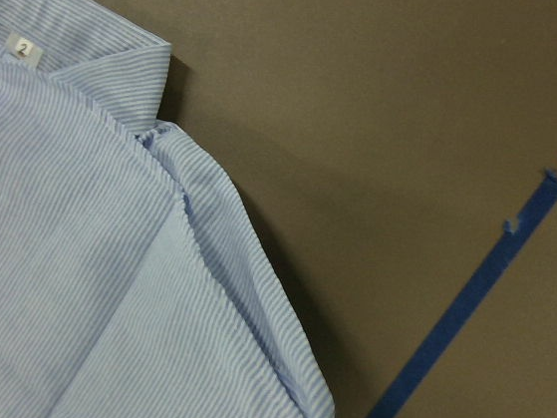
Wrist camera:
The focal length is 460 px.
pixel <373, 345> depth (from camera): 22 centimeters
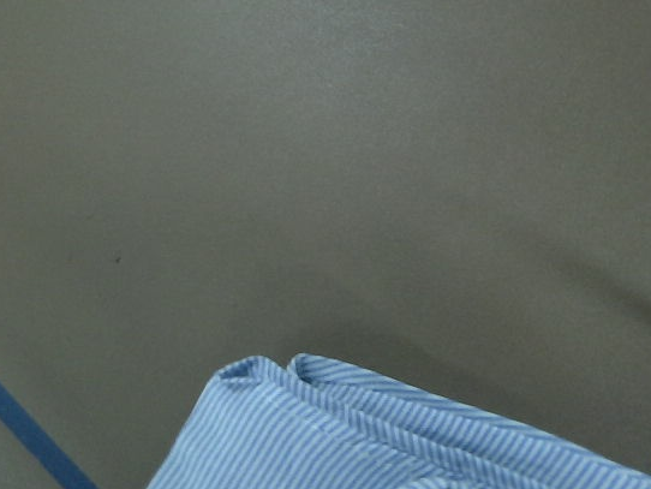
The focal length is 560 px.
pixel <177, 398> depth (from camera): 20 centimeters
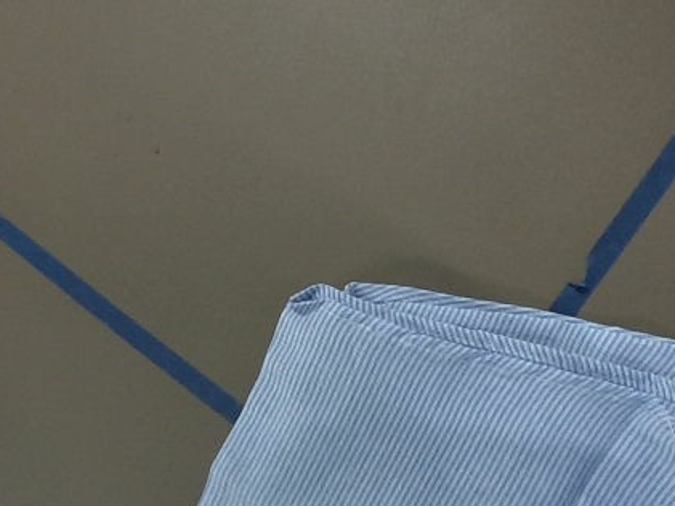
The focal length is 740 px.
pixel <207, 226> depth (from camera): 33 centimeters
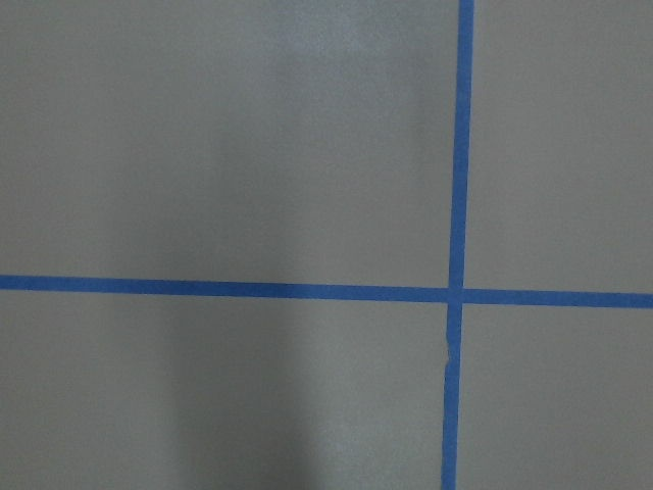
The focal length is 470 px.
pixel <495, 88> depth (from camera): 31 centimeters
